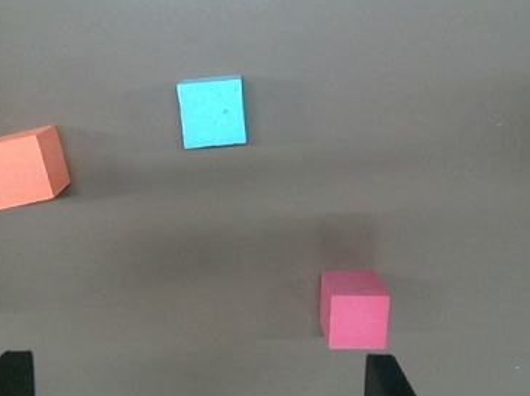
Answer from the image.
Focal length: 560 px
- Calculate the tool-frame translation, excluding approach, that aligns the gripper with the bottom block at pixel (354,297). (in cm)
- 12.4 centimeters right, 11.1 centimeters down.
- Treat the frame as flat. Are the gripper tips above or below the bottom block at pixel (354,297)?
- Below.
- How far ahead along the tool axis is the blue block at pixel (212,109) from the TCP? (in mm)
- 353 millimeters.
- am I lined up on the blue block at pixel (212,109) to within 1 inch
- No.
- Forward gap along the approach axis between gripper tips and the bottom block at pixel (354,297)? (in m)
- 0.379 meters.
